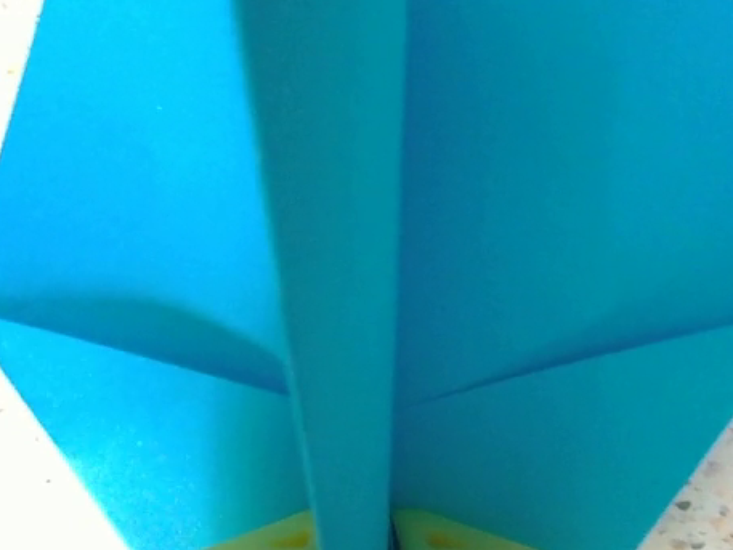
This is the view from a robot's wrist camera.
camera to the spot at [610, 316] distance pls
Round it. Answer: 8 centimeters or so.
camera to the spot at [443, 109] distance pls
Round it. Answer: 8 centimeters or so.
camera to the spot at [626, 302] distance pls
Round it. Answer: 8 centimeters or so.
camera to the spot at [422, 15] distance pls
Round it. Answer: 7 centimeters or so.
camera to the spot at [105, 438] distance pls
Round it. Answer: 9 centimeters or so.
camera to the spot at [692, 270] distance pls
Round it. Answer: 7 centimeters or so.
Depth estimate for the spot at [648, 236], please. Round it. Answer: 7 centimeters or so.
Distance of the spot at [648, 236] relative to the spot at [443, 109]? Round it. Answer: Estimated: 3 centimeters.
